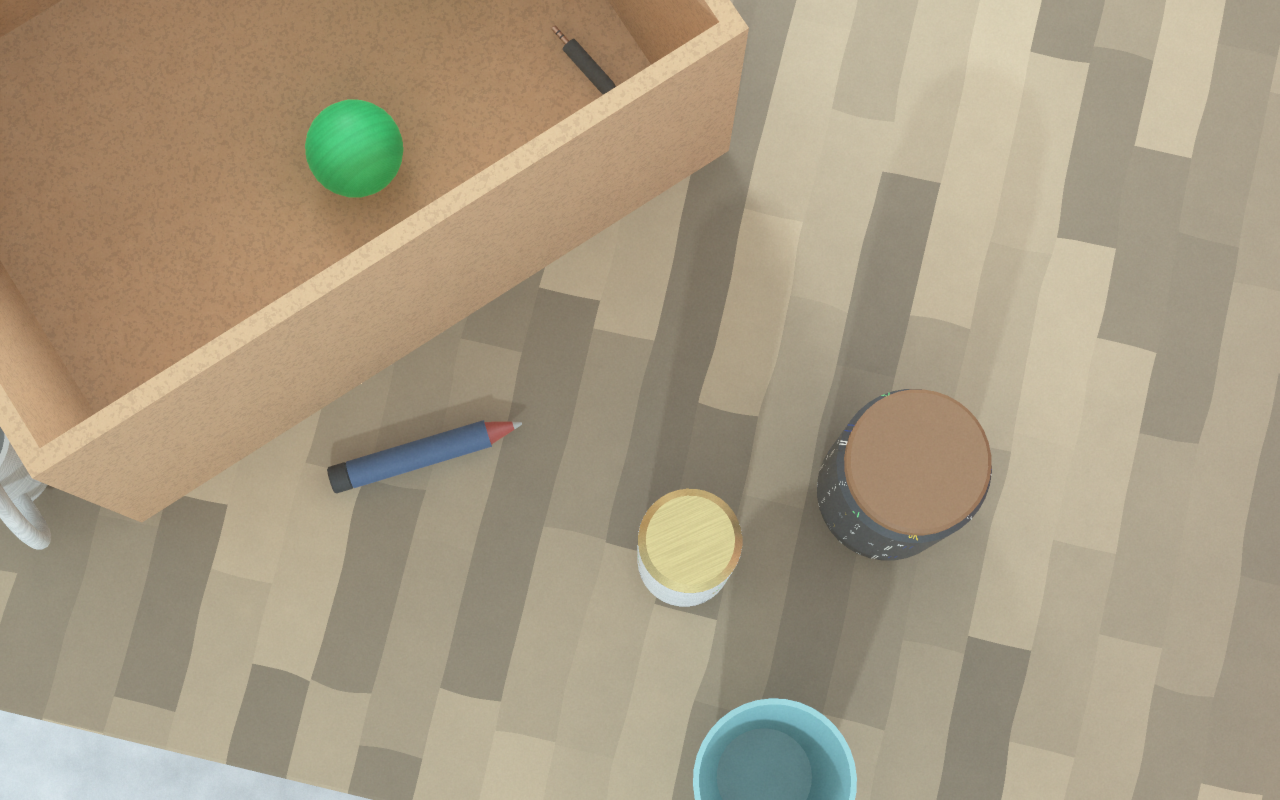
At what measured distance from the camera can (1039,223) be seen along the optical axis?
1.22m

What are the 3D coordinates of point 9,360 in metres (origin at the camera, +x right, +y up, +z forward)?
(-0.314, 0.020, 1.046)

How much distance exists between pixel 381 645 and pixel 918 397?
34.2 cm

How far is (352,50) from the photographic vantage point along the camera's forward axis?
4.055 feet

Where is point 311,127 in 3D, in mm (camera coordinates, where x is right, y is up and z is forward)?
(-185, 154, 1186)

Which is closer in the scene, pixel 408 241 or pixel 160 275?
pixel 408 241

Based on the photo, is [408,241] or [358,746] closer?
[408,241]

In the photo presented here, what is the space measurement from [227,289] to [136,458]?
181mm

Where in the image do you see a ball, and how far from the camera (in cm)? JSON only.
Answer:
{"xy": [354, 148], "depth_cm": 117.1}

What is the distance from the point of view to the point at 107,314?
1.21 m

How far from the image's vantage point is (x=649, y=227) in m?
1.22

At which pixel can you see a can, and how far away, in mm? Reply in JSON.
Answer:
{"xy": [688, 546], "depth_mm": 1061}

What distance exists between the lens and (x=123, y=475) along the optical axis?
42.33 inches

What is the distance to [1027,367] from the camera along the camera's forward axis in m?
1.21

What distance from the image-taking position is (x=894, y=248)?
4.008 feet

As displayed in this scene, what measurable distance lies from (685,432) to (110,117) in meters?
0.38

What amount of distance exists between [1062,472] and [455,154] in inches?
15.57

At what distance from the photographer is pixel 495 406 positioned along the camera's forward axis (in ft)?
3.96

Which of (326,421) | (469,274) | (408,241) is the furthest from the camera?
(326,421)
